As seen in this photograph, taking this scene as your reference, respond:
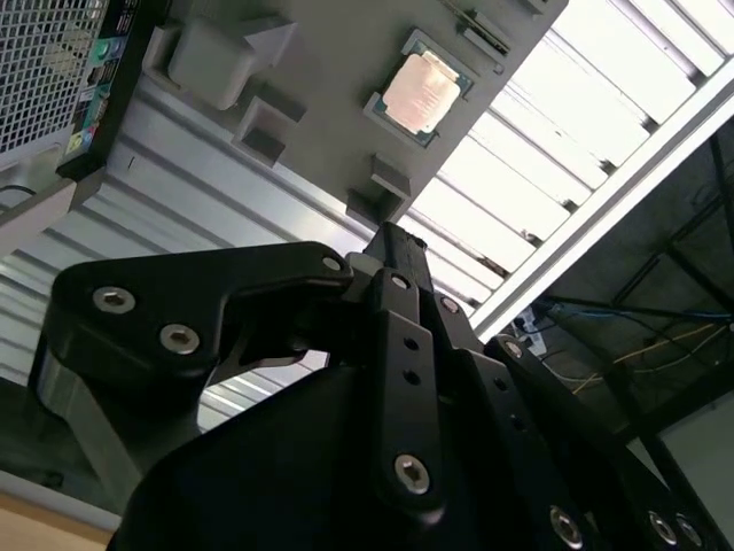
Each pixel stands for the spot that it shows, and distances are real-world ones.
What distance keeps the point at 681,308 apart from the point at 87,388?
1.642 metres

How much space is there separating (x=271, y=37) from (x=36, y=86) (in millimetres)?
128

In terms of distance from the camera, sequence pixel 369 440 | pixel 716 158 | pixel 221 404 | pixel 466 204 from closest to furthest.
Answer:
pixel 369 440, pixel 466 204, pixel 221 404, pixel 716 158

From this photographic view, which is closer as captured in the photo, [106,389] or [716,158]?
[106,389]

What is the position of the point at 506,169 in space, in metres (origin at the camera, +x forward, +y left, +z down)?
(0.357, -0.111, -0.082)

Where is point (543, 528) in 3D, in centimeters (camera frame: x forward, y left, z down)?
(6.3, -2.5, 3.6)

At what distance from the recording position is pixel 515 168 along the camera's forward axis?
1.171ft

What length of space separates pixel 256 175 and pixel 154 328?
314mm

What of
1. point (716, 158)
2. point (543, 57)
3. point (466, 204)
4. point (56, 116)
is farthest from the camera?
point (716, 158)

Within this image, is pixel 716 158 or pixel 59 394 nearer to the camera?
pixel 59 394

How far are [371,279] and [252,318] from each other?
39mm

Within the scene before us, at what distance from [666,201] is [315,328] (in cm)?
140.5

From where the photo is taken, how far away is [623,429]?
1.641m

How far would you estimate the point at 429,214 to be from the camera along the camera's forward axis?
37.9 centimetres

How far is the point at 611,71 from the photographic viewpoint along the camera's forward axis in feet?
1.046

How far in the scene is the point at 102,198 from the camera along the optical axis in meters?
0.381

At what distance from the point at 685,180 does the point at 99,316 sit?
145.4cm

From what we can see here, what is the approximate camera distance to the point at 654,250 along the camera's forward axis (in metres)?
1.299

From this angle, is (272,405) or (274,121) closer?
(272,405)

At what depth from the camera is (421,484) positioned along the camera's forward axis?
6.2 centimetres

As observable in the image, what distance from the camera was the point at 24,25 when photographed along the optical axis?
205mm

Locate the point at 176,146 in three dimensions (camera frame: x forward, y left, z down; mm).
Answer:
(356, 149, -100)

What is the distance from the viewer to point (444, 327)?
11.2 centimetres
